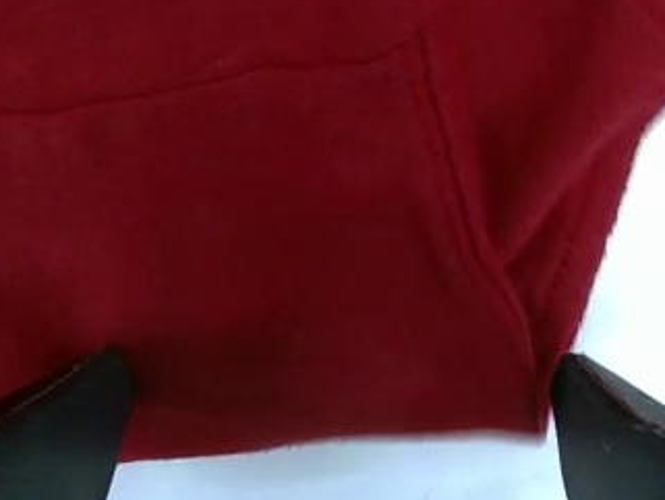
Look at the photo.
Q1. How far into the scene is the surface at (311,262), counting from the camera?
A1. 5.4 in

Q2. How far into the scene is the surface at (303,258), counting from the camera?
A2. 5.4 in

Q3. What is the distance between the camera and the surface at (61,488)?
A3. 4.8 in

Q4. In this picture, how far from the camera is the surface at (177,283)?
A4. 5.4 in

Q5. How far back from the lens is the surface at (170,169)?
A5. 5.2 in

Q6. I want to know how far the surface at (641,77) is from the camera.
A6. 5.0 in

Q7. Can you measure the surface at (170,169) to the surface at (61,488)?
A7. 2.0 in

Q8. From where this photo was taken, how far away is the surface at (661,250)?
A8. 5.7 in

